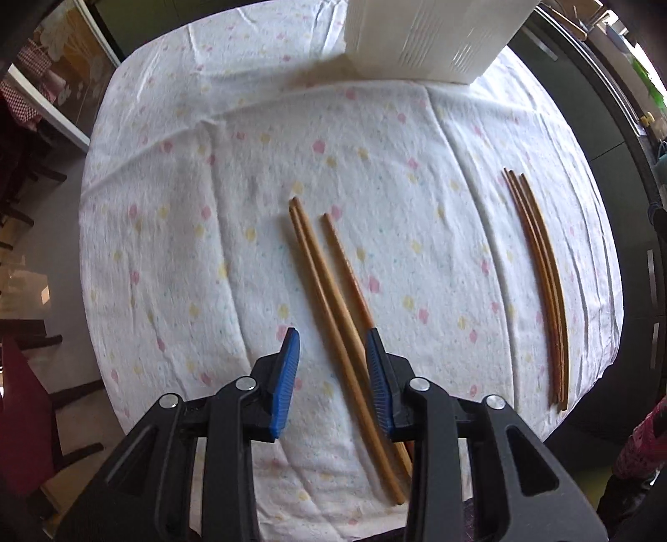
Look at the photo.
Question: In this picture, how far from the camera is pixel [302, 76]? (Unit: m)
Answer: 0.168

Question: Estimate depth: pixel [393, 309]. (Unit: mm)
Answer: 153

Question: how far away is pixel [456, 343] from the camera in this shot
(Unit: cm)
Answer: 15.3

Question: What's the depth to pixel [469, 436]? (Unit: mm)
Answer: 63

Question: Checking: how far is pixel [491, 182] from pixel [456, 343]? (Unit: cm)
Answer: 13.0

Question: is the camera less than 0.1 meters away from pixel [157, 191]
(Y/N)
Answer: N

